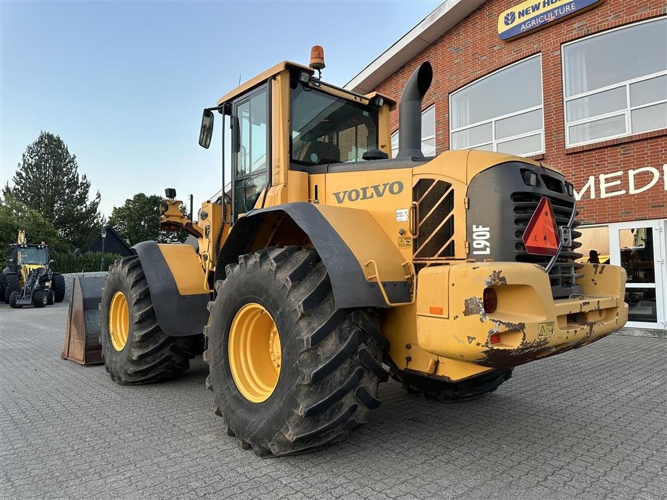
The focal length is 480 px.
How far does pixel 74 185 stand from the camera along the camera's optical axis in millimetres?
48000

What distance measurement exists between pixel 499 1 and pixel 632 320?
756 cm

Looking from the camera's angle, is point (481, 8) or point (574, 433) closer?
point (574, 433)

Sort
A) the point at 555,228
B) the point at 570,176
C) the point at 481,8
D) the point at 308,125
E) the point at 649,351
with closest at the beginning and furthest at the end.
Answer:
the point at 555,228
the point at 308,125
the point at 649,351
the point at 570,176
the point at 481,8

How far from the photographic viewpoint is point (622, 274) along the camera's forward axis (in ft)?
11.6

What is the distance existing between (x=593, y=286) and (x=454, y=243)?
4.18 feet

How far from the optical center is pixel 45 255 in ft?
69.9

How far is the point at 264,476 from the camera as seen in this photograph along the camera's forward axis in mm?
2889

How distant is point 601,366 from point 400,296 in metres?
4.51

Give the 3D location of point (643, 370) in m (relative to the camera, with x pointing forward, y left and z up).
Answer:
(6.00, -3.89, -1.51)

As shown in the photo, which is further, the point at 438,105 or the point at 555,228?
the point at 438,105

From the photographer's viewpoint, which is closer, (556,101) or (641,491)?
(641,491)

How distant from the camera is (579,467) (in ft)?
9.96

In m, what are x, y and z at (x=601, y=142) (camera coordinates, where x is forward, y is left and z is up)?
(9.20, -5.16, 2.06)

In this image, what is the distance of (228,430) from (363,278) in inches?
60.5

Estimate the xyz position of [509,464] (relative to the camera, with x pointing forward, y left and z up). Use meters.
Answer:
(3.06, -1.13, -1.38)

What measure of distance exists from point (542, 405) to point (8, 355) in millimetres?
7689

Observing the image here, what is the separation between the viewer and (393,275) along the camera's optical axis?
3.15 metres

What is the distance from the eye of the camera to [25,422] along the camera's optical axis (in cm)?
400

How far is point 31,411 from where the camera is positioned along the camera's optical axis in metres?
4.34

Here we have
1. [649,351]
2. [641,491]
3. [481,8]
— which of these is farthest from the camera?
[481,8]

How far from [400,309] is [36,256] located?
73.2 feet

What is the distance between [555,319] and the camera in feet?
8.91
